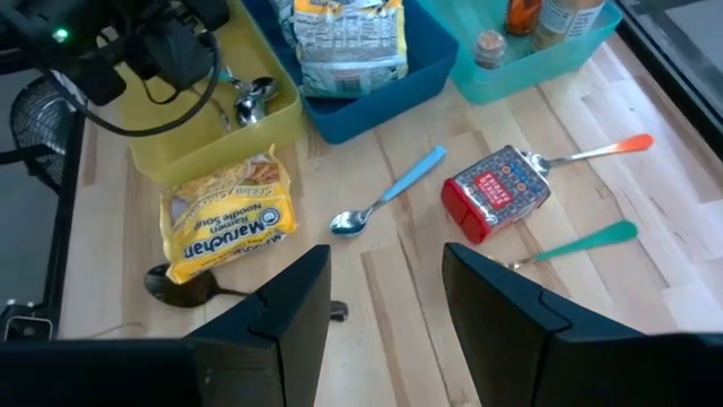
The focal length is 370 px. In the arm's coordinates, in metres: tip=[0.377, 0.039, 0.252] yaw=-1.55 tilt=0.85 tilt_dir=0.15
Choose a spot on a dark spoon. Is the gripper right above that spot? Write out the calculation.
Dark spoon: pixel (186, 286)
Spot straight below the gripper: (411, 351)
Offset right in the picture ≈ -0.214 m
Offset up in the picture ≈ 0.056 m
Picture right, in the arm's axes = (cos(yaw), sin(yaw)) = (cos(-1.55), sin(-1.55)) = (0.021, -1.000)
Picture up, in the arm's axes = (-sin(yaw), cos(yaw)) = (1.000, 0.021)
Move = offset right × picture right + offset up × picture up = -0.214 × (0.021, -1.000) + 0.056 × (1.000, 0.021) = (0.052, 0.215) m
Target = tip + move = (0.377, 0.039) + (0.052, 0.215) = (0.429, 0.254) m
Distance to move = √(0.052² + 0.215²) = 0.221 m
Lined up (within 0.02 m)? 0.221 ≥ 0.02, so no
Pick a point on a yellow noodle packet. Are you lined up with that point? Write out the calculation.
Yellow noodle packet: pixel (228, 222)
Spot straight below the gripper: (411, 351)
Offset right in the picture ≈ -0.170 m
Offset up in the picture ≈ 0.113 m
Picture right, in the arm's axes = (cos(yaw), sin(yaw)) = (cos(-1.55), sin(-1.55)) = (0.021, -1.000)
Picture up, in the arm's axes = (-sin(yaw), cos(yaw)) = (1.000, 0.021)
Move = offset right × picture right + offset up × picture up = -0.170 × (0.021, -1.000) + 0.113 × (1.000, 0.021) = (0.109, 0.172) m
Target = tip + move = (0.377, 0.039) + (0.109, 0.172) = (0.486, 0.211) m
Distance to move = √(0.109² + 0.172²) = 0.204 m
Lined up (within 0.02 m)? 0.204 ≥ 0.02, so no
